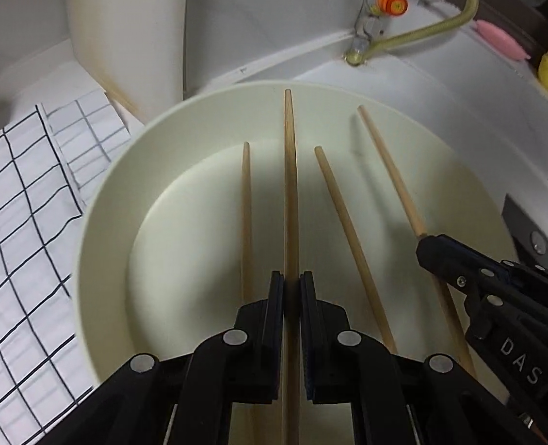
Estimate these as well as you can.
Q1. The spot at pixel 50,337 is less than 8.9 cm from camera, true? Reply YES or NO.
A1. NO

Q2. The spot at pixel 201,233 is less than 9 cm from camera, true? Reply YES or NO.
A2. NO

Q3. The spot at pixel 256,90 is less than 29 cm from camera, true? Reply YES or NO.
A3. YES

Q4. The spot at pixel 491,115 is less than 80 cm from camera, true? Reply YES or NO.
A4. YES

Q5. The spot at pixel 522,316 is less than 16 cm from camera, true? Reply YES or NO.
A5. YES

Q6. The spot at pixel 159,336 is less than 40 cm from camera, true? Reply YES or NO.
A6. YES

